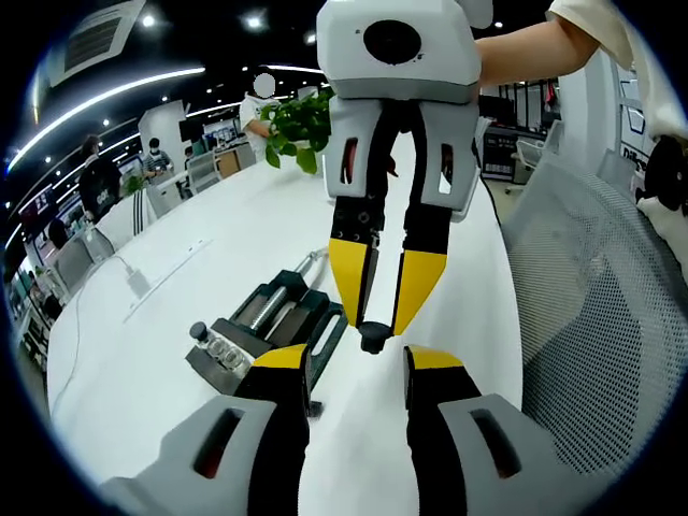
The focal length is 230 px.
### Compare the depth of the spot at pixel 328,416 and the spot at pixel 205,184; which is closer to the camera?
The spot at pixel 328,416.

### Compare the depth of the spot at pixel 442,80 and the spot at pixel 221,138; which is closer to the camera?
The spot at pixel 442,80.

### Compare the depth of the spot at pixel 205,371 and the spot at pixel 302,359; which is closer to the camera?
The spot at pixel 302,359.

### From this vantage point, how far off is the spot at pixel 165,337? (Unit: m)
0.225m.

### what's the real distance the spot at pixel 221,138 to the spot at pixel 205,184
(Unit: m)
2.852m.

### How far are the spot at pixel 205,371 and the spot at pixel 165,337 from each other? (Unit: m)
0.165m.

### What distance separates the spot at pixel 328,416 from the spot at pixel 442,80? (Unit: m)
0.231m.

